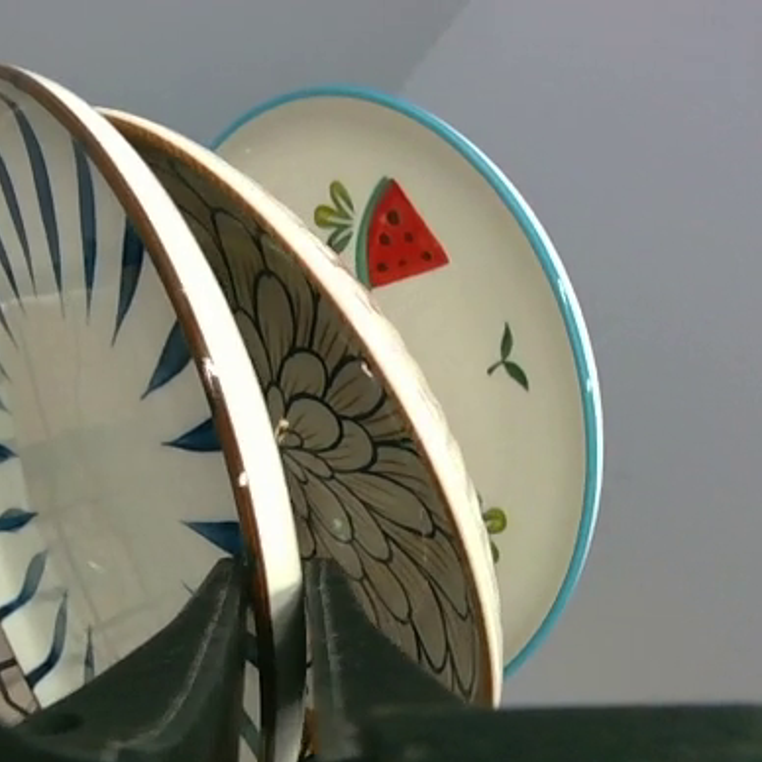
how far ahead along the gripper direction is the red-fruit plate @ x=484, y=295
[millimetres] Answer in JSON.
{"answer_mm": 94}

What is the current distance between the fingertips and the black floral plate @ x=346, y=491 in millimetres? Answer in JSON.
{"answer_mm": 21}

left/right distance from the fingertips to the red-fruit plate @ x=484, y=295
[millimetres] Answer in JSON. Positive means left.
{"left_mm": -55}

